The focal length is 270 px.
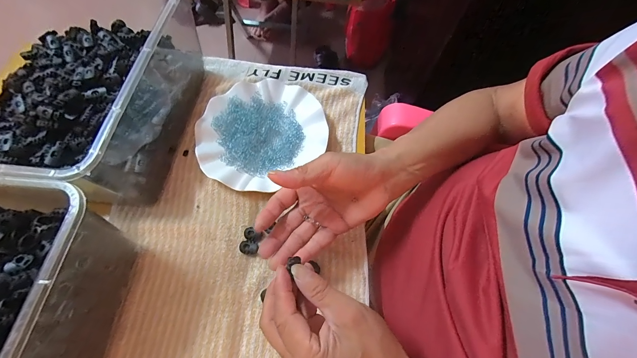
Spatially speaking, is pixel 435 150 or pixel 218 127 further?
pixel 218 127

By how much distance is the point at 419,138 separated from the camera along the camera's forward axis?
0.323 metres

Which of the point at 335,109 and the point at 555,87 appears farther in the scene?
the point at 335,109

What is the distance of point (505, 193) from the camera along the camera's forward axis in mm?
250

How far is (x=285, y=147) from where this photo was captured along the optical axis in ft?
1.272

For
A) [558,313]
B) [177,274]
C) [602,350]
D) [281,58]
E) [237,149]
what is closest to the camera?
[602,350]

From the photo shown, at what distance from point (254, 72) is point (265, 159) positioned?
17.7cm

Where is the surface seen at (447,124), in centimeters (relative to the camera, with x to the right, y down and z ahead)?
(16.5, -6.9, 34.2)

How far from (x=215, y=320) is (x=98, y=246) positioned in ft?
0.469

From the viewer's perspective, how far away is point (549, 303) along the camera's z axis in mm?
207

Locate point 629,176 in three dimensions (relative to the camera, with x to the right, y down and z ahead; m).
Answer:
(0.207, -0.002, 0.179)

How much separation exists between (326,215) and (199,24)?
1.305 meters

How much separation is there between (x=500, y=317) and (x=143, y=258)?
0.380 metres

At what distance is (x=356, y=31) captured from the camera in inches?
42.90

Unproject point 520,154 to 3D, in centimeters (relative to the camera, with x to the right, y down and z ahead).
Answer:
(20.2, -2.5, 26.9)

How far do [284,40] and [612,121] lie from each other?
4.065 ft

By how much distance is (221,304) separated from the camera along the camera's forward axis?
31.3 cm

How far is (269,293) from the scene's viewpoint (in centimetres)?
24.1

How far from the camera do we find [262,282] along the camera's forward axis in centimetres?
32.1

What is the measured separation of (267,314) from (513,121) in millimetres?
361

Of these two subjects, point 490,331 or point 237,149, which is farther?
point 237,149

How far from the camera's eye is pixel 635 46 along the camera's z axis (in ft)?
0.636

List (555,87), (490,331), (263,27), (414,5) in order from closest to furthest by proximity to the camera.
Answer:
1. (490,331)
2. (555,87)
3. (414,5)
4. (263,27)
